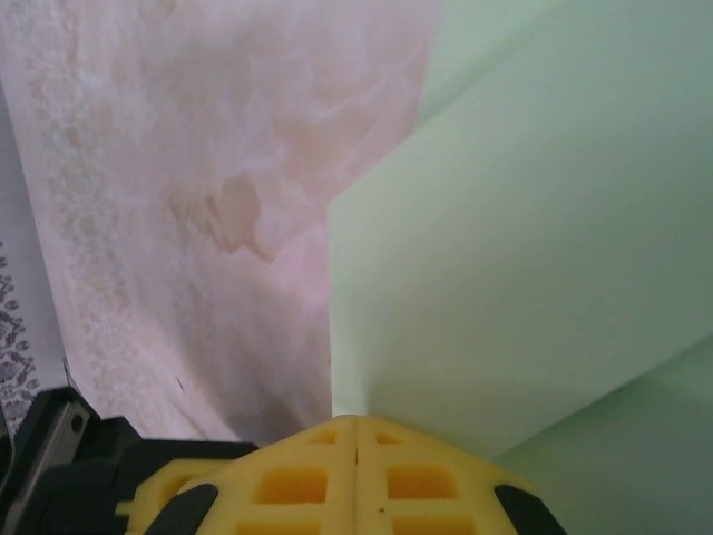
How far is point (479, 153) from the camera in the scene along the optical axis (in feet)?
0.250

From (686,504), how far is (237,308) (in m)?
0.134

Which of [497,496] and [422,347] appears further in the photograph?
[422,347]

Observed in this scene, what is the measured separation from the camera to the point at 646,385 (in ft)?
0.213

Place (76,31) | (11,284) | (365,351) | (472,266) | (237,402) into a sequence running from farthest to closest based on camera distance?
(11,284) → (76,31) → (237,402) → (365,351) → (472,266)

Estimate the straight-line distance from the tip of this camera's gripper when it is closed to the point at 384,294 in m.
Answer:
0.031

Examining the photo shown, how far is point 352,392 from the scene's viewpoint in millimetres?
105

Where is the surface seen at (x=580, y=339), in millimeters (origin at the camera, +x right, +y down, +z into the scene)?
(36, 11, 71)

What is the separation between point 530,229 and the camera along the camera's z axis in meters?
0.072

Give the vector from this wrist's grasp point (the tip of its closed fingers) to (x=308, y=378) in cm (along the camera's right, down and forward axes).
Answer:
(-1.6, -0.3, 4.1)

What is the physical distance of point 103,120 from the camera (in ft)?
0.757

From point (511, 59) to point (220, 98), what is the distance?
0.323 ft

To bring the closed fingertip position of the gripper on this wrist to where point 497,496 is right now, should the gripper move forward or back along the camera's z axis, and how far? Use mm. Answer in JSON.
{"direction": "back", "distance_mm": 33}

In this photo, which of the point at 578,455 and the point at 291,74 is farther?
the point at 291,74

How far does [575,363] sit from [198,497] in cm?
6.2

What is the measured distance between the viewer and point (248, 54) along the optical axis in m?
0.121

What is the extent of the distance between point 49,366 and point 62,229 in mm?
292

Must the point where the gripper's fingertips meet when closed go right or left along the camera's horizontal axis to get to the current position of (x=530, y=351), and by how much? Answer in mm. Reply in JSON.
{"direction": "right", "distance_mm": 30}

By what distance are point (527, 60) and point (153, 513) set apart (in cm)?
12.9

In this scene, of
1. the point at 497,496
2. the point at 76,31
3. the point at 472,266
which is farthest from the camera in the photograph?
the point at 76,31

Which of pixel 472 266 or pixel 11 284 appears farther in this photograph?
pixel 11 284

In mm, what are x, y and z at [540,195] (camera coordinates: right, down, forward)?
(30, -12, 70)

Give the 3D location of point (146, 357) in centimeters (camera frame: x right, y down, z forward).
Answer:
(-12.9, 5.2, 26.7)

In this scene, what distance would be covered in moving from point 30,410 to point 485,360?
141mm

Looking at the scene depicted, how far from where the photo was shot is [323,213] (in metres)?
0.111

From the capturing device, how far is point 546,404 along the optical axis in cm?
7.7

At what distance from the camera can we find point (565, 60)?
0.209 ft
